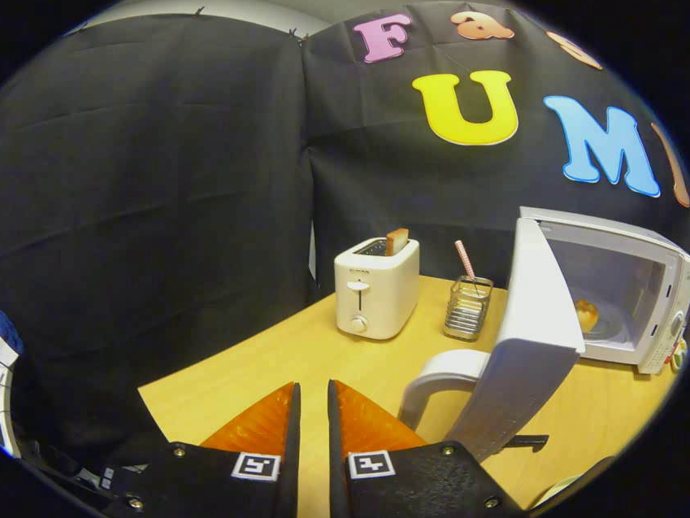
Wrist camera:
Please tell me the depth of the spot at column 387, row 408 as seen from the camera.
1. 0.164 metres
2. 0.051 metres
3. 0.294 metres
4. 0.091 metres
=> 3. 0.294 metres
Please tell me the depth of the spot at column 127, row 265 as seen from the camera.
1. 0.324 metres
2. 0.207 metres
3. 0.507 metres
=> 3. 0.507 metres
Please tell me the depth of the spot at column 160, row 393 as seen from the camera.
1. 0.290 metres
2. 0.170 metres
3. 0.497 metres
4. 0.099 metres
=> 1. 0.290 metres
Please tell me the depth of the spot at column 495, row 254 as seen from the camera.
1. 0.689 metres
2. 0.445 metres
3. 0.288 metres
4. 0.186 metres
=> 1. 0.689 metres
